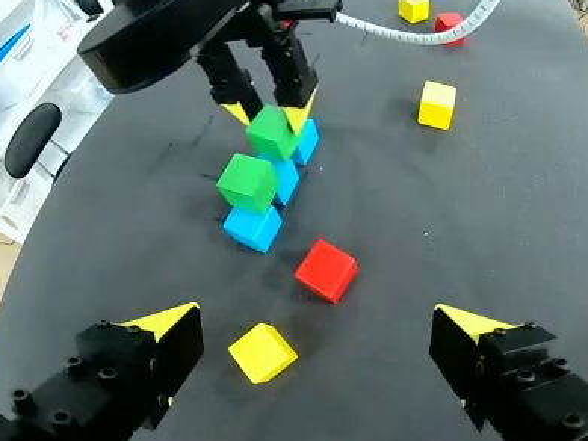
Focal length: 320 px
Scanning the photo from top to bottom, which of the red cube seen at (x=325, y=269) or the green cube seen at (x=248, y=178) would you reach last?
the red cube

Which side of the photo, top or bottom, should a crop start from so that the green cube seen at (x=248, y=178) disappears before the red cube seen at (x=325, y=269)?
top

